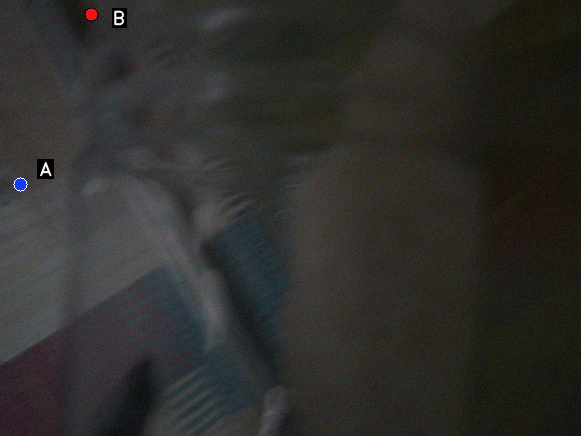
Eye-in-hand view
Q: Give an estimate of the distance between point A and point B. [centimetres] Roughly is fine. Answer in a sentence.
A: The estimated distance from point B to point A is 21 centimetres.
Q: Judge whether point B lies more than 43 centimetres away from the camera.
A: No.
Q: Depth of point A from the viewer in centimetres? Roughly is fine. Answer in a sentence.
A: As far as I can tell, point A is 26 centimetres from the camera.
